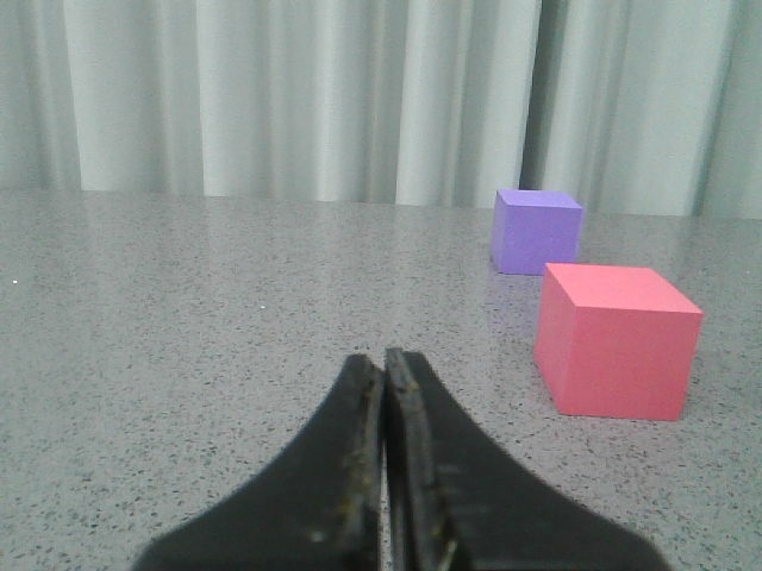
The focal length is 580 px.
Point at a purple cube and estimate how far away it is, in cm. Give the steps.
Location: (537, 232)
Endpoints: (492, 230), (580, 234)
Apparent size = sqrt((580 - 492)^2 + (234 - 230)^2) = 88 px
True size: about 7.3 cm
Distance = focal length * true size / apparent size = 580 * 7.3 / 88 = 48.1 cm
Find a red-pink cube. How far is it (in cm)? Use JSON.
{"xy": [617, 342], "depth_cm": 28.3}
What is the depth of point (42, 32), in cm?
67.6
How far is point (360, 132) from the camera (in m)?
0.707
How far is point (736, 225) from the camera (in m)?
0.672
